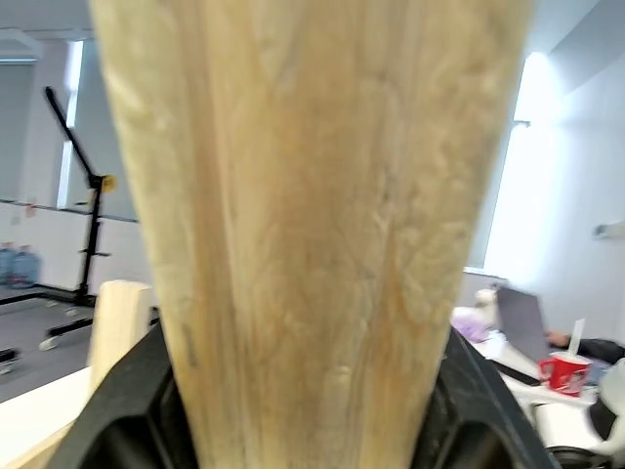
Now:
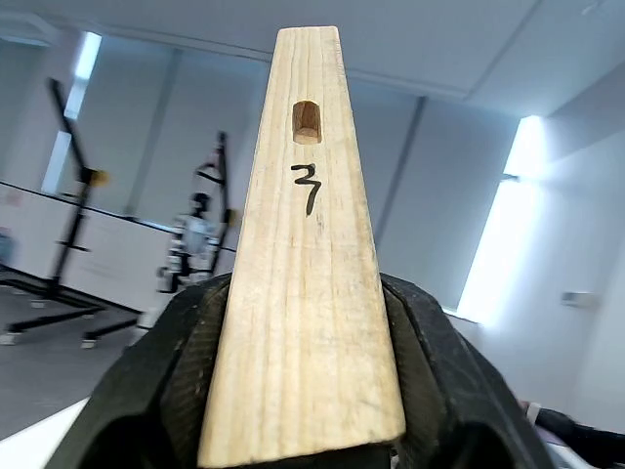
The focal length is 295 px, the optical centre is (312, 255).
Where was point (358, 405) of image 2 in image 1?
out of view
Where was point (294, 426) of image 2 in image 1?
out of view
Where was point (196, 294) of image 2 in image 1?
on the gripper
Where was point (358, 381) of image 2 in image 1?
out of view
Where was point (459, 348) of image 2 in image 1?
on the gripper
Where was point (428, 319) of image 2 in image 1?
on the gripper
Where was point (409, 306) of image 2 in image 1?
on the gripper
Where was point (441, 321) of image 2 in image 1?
on the gripper
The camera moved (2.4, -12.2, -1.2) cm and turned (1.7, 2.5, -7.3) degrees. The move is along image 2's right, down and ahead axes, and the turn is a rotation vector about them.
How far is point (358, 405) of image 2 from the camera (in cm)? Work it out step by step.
Match in image 1: out of view, so can't triangulate
Depth by eye: about 6.2 cm
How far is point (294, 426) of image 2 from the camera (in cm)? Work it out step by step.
Match in image 1: out of view, so can't triangulate
Depth by eye: about 6.1 cm
